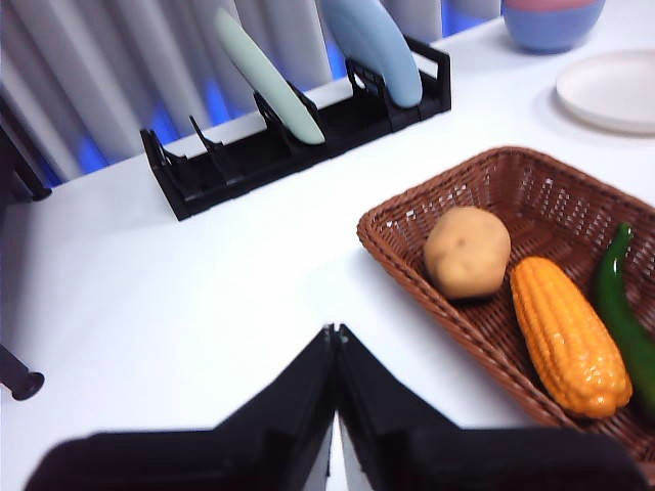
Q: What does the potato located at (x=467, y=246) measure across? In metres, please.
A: 0.065 m.
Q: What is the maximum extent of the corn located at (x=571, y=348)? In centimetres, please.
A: 12.7 cm.
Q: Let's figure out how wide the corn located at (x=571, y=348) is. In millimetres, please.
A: 49 mm.
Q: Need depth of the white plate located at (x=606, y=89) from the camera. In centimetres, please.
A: 60.6 cm.
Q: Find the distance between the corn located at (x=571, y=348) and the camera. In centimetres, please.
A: 29.3 cm.
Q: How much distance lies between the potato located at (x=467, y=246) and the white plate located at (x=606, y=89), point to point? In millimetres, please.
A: 407 mm.
